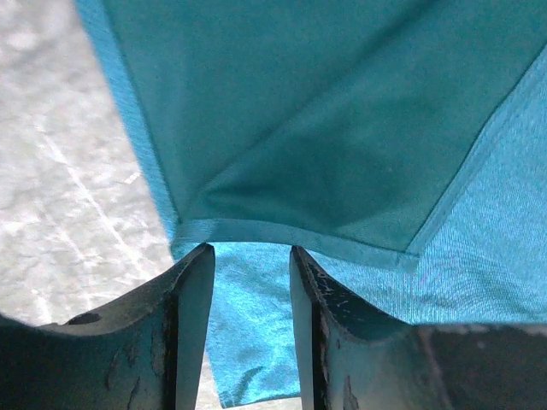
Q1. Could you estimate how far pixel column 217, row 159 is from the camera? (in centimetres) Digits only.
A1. 13.8

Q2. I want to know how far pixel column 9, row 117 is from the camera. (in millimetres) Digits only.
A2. 131

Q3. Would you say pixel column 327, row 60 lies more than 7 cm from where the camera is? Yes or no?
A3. Yes.

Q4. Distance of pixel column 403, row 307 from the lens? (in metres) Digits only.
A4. 0.181

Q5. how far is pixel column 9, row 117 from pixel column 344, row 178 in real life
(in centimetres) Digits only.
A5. 12.5

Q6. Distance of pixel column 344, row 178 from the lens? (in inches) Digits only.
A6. 5.6

